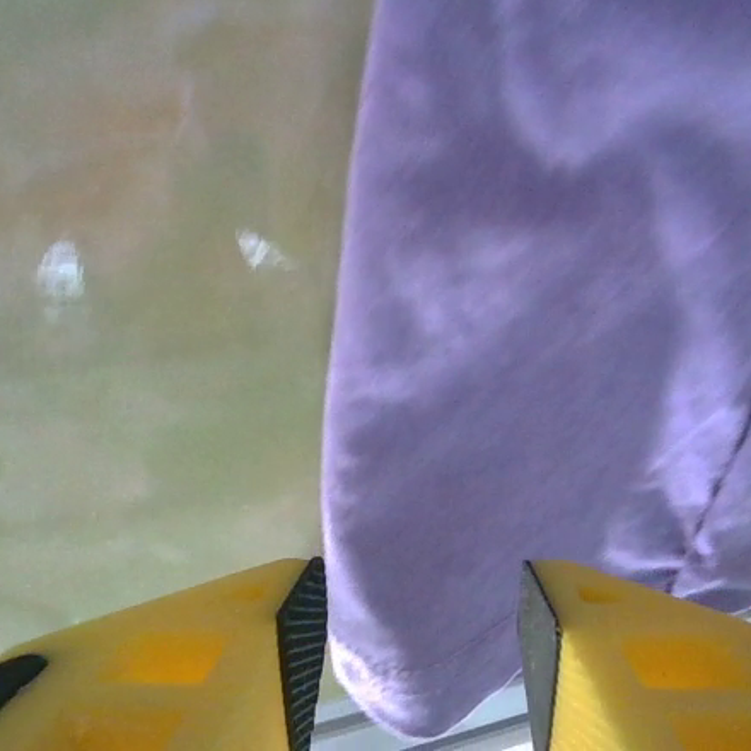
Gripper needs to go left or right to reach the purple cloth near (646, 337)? Right.
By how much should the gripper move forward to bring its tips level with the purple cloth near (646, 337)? Looks like 57 mm.
